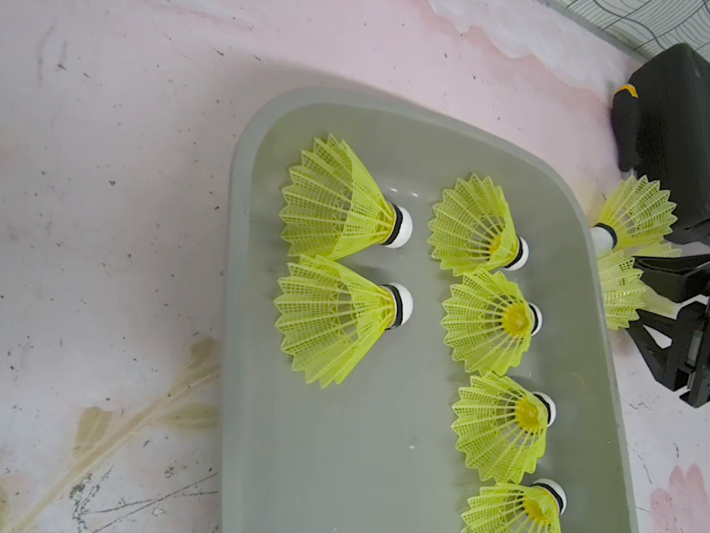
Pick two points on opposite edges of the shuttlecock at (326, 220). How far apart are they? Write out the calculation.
Real size: about 6.1 cm
Edge pixels: (289, 253), (373, 179)
Apparent size = sqrt((373 - 289)^2 + (253 - 179)^2) = 112 px
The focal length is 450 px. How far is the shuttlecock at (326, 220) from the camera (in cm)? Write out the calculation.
Distance from the camera = focal length * real size / apparent size = 450 * 6.1 / 112 = 24.5 cm
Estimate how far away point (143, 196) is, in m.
0.231
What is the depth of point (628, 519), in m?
0.287
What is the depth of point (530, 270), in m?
0.351
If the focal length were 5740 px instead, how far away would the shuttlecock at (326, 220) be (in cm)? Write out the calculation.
Distance from the camera = focal length * real size / apparent size = 5740 * 6.1 / 112 = 312.6 cm
